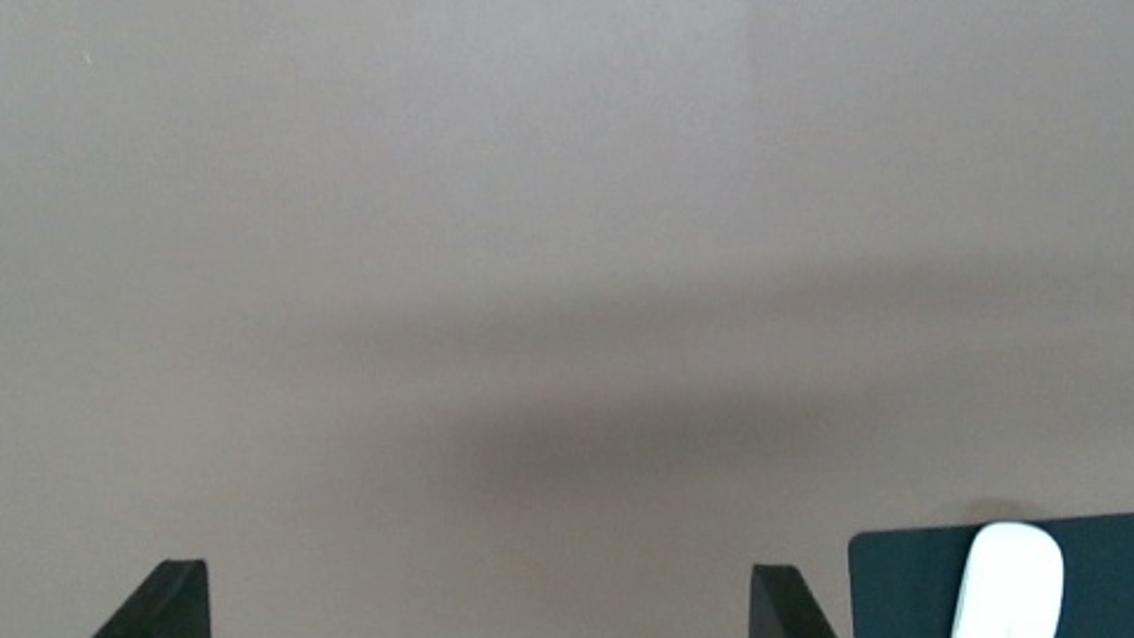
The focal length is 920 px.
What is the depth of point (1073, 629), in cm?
57.2
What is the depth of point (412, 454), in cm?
59.6
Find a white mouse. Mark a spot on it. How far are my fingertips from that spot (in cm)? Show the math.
Where the fingertips would meet: pixel (481, 585), depth ≈ 16.4 cm
White mouse: pixel (1012, 577), depth ≈ 55.4 cm
Forward = object depth - fingertip depth = 55.4 - 16.4 = 39.0 cm
Right of the fingertips ≈ 29.9 cm
Down from the fingertips ≈ 14.4 cm
Total distance = √(forward² + right² + down²) = √(39.0² + 29.9² + 14.4²) = 51.2 cm
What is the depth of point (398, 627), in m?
0.615
